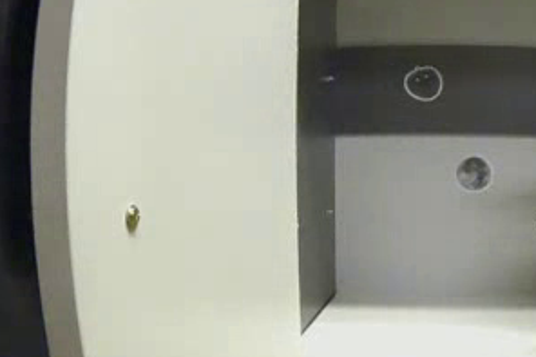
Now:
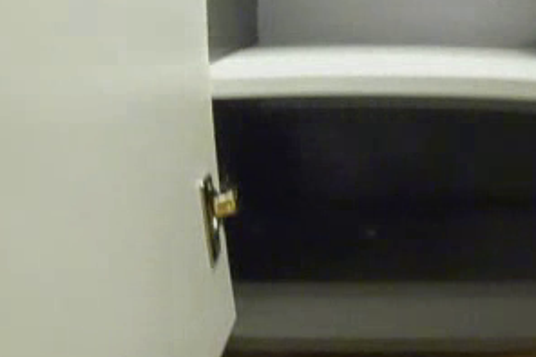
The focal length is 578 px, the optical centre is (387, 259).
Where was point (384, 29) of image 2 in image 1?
[453, 275]
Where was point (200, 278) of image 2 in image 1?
out of view
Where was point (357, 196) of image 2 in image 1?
out of view
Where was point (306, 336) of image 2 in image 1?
out of view
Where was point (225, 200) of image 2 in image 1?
out of view
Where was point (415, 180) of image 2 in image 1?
out of view
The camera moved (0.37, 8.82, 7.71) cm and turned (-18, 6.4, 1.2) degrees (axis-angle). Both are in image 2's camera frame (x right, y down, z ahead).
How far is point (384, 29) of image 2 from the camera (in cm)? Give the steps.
In image 1: (453, 275)
Lens distortion: too large to triangulate
Estimated depth ≈ 57.7 cm
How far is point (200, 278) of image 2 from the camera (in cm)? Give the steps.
In image 1: out of view, so can't triangulate
Estimated depth ≈ 34.7 cm
